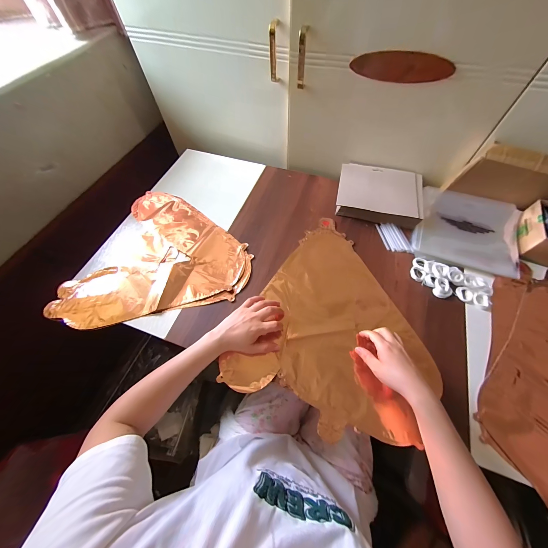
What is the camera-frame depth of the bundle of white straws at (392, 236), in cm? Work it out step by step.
Edge pixels: (375, 225), (412, 252)
Real span parallel to the image plane ≈ 11.2 cm
Apparent span = sqrt((412 - 375)^2 + (252 - 225)^2) = 46 px
Focal length ≈ 230 px
Depth = focal length * real span / apparent span = 230 * 11.2 / 46 = 56.0 cm
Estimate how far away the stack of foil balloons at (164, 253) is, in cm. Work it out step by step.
Edge pixels: (59, 285), (244, 285)
Real span parallel to the image plane ≈ 44.1 cm
Apparent span = 244 - 59 = 185 px
Depth = focal length * real span / apparent span = 230 * 44.1 / 185 = 54.8 cm
